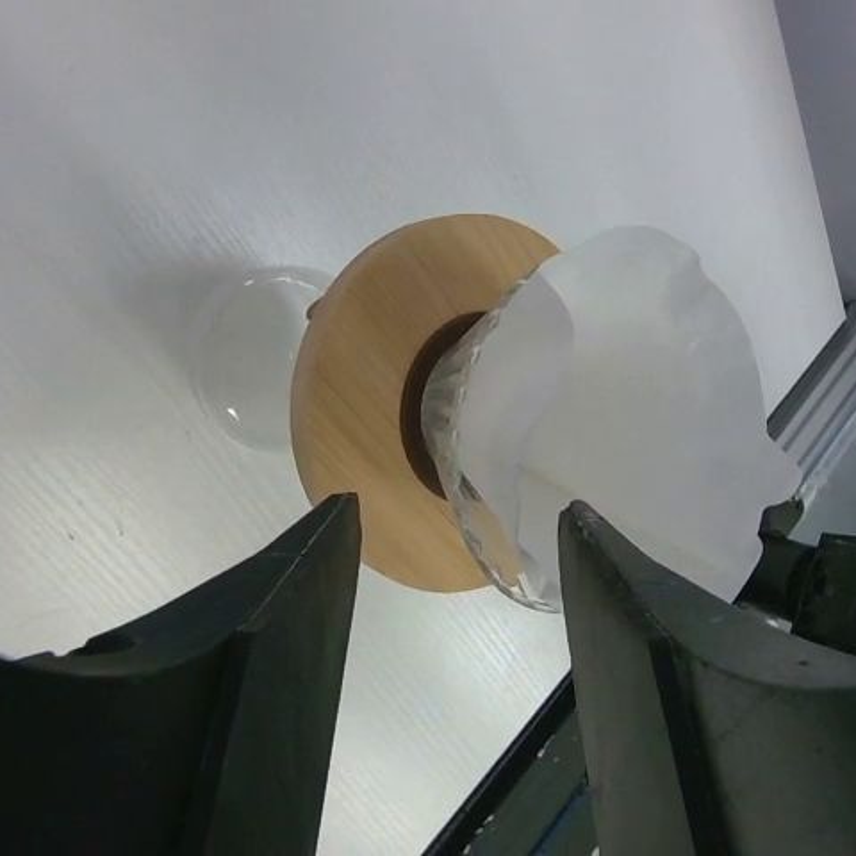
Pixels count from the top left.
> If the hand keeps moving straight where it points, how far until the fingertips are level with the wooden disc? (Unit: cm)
8.4 cm
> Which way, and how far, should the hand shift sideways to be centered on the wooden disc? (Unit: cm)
0.6 cm left
